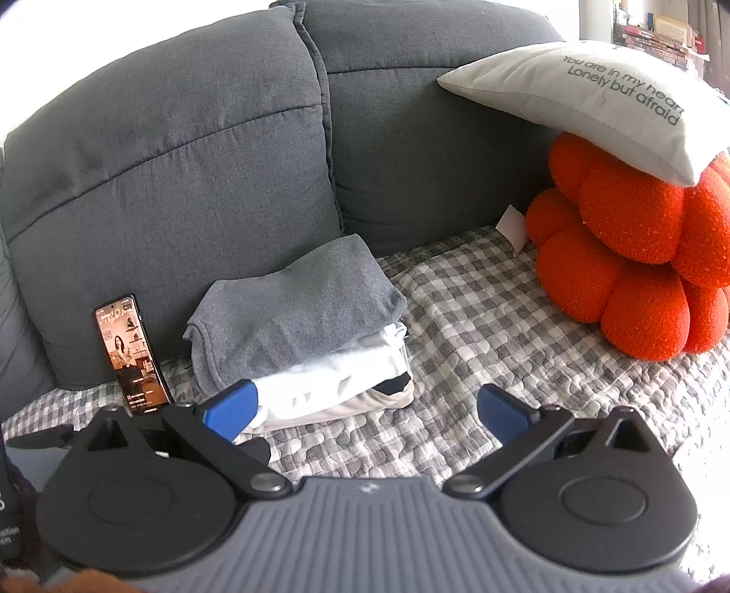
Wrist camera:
The spot at x=185, y=262 sits deeper in the scene than the spot at x=551, y=115, by 72 mm.
The camera sees the spot at x=298, y=376 at a depth of 304 mm.
Going straight from the spot at x=172, y=260 to the spot at x=298, y=376 covers 230 mm.
As the crow flies, the spot at x=402, y=207 to the spot at x=273, y=428 is 355 mm.
The spot at x=273, y=428 appears at a camera distance of 354 mm.
Out of the spot at x=402, y=207 and the spot at x=172, y=260, the one further from the camera is the spot at x=402, y=207.
